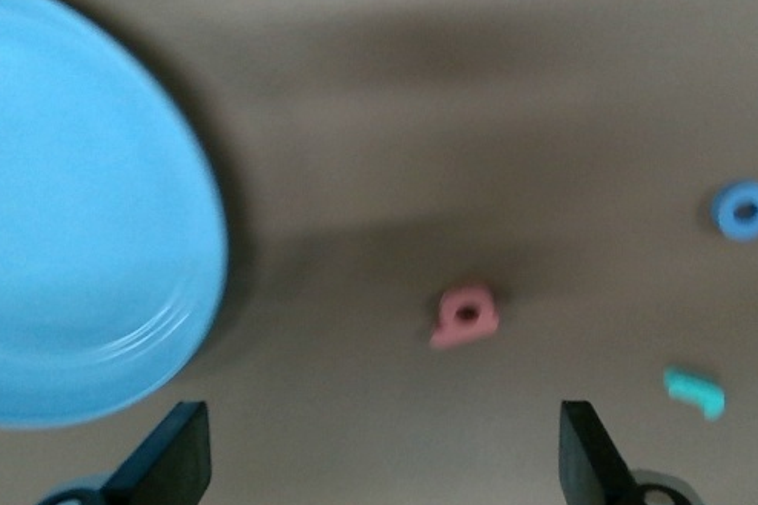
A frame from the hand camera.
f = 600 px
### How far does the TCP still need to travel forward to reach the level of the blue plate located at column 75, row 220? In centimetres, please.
9 centimetres from the fingertips.

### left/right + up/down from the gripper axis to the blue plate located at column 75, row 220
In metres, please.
The sideways and vertical offset from the gripper's axis to the blue plate located at column 75, row 220 is 0.14 metres to the left and 0.04 metres up.

